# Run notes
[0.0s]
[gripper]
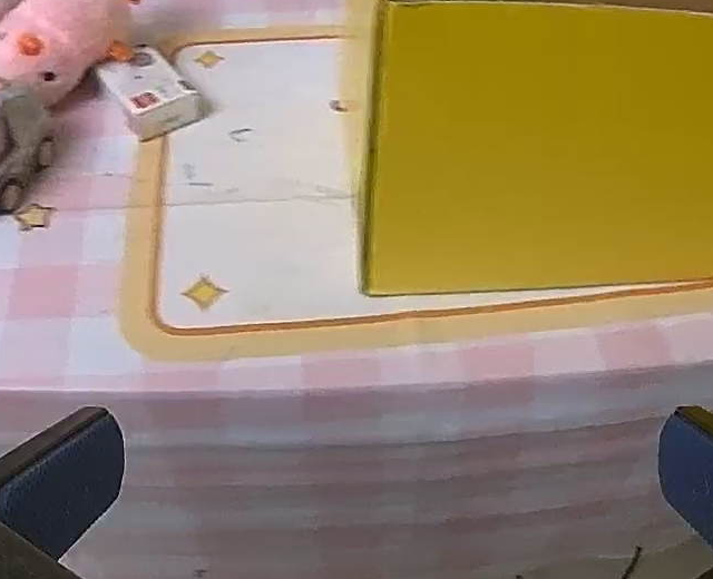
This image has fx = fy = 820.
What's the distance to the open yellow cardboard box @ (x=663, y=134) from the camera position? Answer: 25.4 centimetres
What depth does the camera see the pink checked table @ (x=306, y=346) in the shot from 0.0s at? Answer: 28.9 centimetres
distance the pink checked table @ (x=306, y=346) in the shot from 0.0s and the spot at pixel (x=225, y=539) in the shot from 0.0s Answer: 10.5 centimetres
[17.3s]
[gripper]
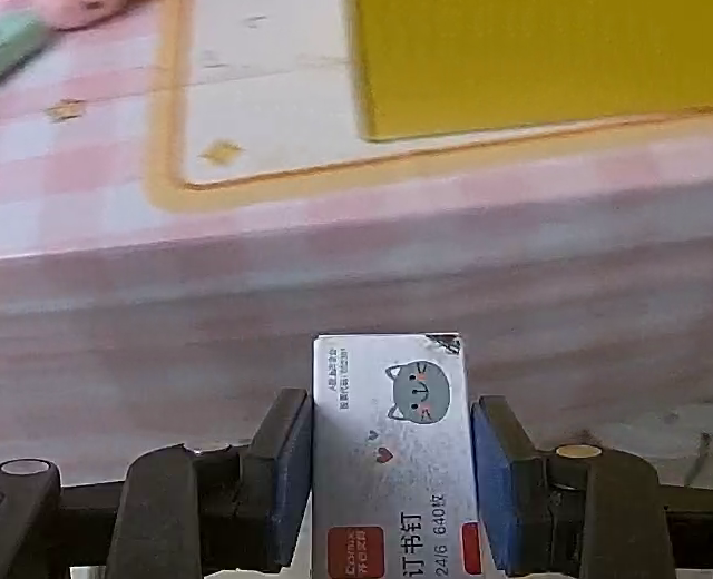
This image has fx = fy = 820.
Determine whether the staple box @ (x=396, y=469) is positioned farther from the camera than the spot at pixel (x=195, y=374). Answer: no
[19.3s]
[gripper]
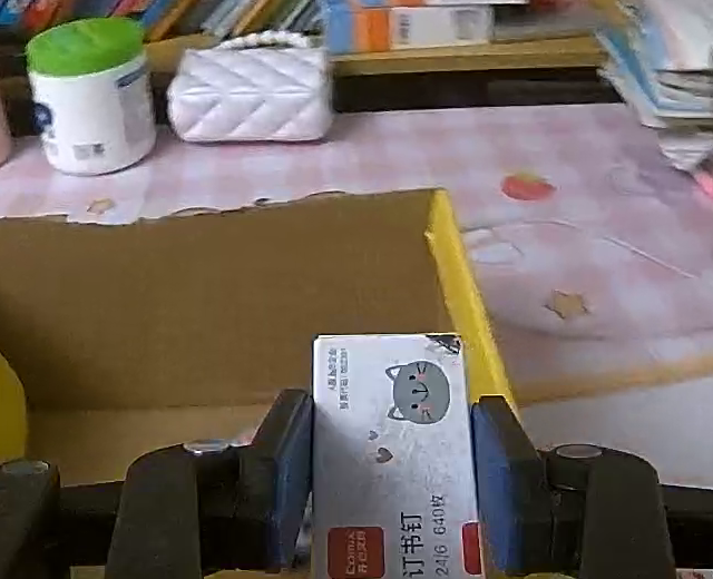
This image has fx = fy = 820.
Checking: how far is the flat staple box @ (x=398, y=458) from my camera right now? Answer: 12.9 centimetres
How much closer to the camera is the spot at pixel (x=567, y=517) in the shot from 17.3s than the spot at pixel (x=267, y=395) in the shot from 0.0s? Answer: 18.3 centimetres
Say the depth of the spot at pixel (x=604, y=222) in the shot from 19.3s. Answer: 55.4 centimetres
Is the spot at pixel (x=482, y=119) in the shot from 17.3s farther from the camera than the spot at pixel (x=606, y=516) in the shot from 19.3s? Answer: yes
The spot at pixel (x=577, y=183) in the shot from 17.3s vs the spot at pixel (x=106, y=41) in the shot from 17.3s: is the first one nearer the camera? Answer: yes
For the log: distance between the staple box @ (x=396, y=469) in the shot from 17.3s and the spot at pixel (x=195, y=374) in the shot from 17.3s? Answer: 23.5 centimetres
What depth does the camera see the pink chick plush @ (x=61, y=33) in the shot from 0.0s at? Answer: 34.9 centimetres
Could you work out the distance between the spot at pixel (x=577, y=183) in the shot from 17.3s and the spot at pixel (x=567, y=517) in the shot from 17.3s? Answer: 22.3 centimetres
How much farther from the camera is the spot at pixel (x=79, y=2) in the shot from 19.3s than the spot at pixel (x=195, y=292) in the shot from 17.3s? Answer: 39.5 centimetres
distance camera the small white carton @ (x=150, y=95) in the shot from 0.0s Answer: 35.9 centimetres
